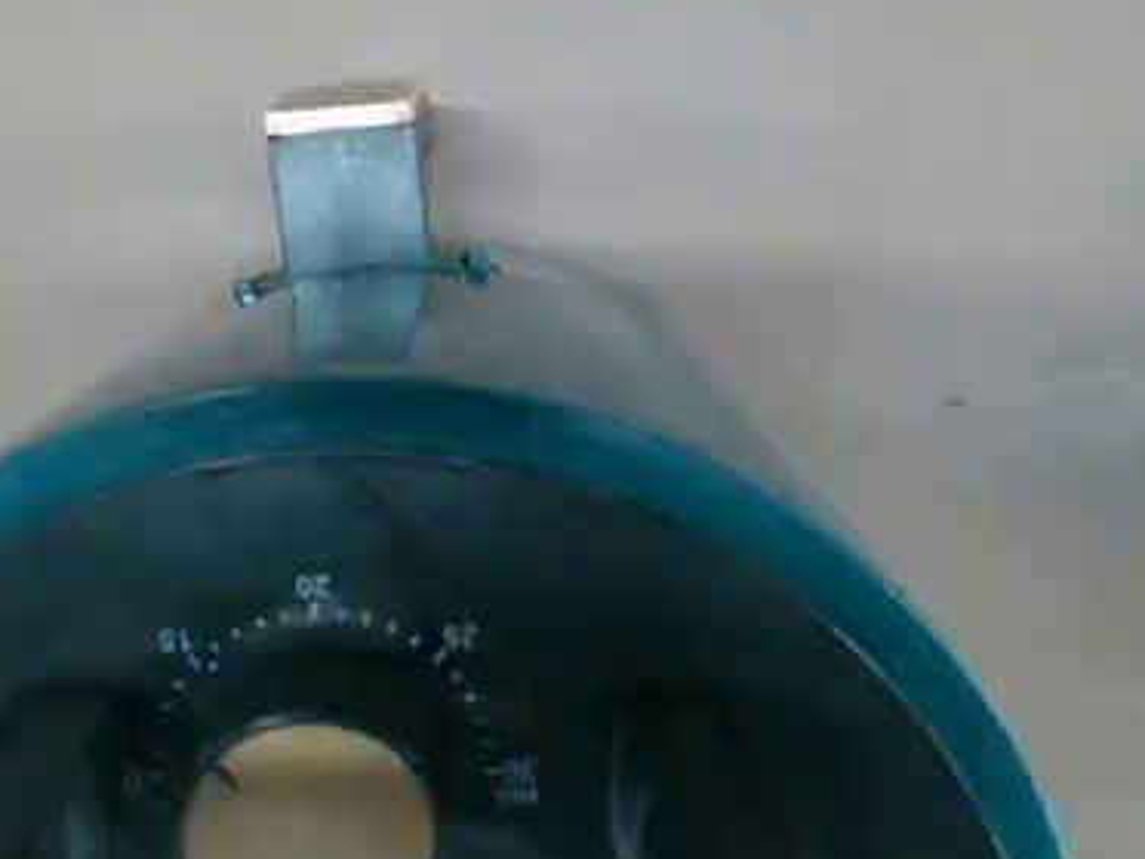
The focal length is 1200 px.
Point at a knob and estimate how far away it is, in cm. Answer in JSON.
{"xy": [309, 829], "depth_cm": 14.2}
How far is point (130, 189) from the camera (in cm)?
41.2
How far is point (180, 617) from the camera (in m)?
0.159
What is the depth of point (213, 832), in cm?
14.2
